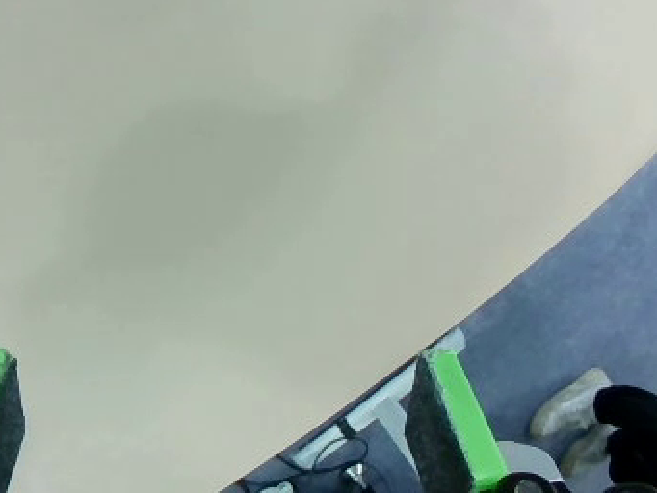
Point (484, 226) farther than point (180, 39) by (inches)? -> The additional distance from the camera to point (484, 226), beyond point (180, 39), is 4.5 inches.
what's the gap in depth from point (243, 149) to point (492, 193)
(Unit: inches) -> Point (492, 193) is more remote from the camera than point (243, 149) by 2.9 inches.
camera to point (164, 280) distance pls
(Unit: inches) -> Point (164, 280) is at a depth of 13.9 inches.
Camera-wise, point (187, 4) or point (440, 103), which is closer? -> Comparing point (187, 4) with point (440, 103), the nearer to the camera is point (187, 4).
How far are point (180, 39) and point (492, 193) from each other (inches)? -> A straight line from point (180, 39) to point (492, 193) would be 8.3 inches long.
